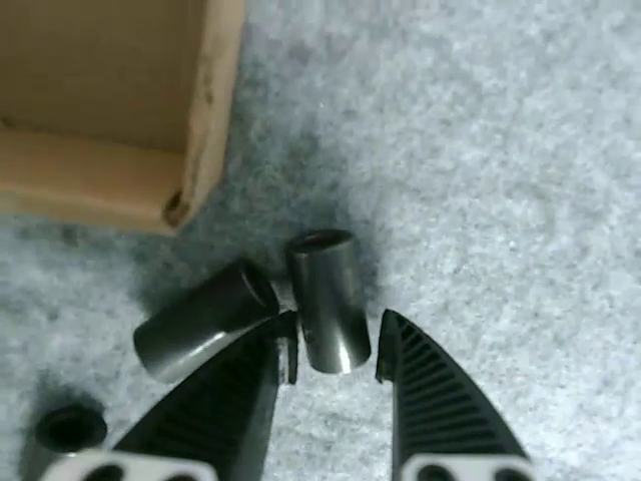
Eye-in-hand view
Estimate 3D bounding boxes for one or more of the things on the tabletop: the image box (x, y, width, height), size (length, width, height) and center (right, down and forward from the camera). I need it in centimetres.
dark metal cylinder: [286, 229, 86, 145], [3.3, 1.6, 1.9], [0.2, 1.4, 11.6] cm

